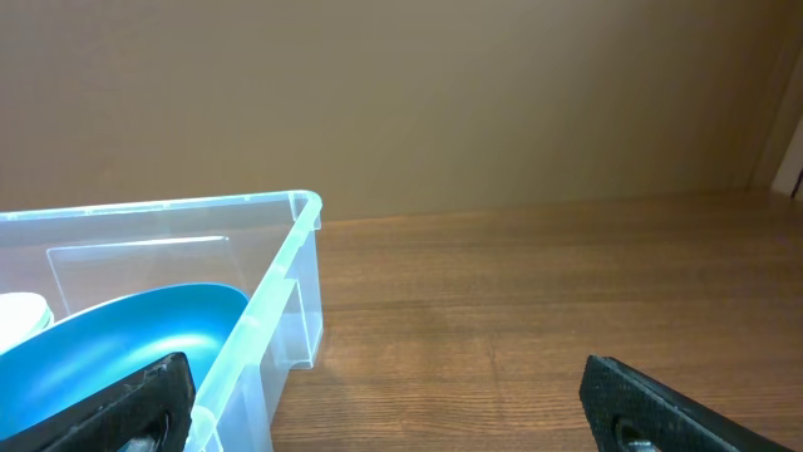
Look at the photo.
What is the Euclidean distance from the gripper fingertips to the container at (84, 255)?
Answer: Close to 17.4 inches.
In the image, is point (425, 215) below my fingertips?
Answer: No.
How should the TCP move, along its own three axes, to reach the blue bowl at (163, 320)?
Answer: You'd move 8.1 inches left, 6.0 inches down and 8.4 inches forward.
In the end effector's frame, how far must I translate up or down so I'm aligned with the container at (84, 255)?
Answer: It's 4.9 inches down in the gripper's frame.
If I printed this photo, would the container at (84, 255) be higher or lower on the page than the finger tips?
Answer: In the photo, the container at (84, 255) appears higher than the finger tips.
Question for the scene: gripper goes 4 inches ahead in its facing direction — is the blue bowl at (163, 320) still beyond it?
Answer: Yes
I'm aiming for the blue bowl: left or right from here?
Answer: Going by the photo, left.
